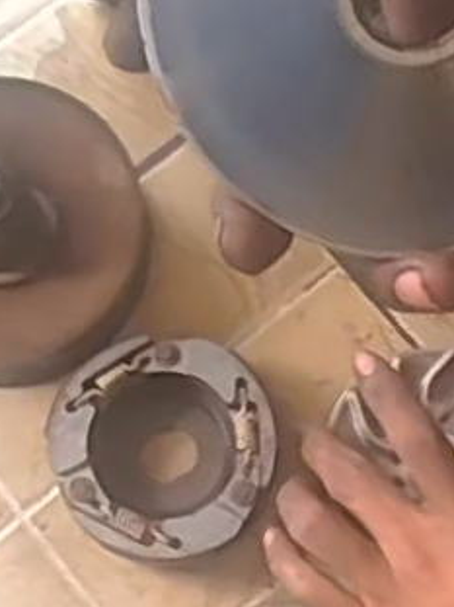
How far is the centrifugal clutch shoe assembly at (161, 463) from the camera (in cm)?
52.9
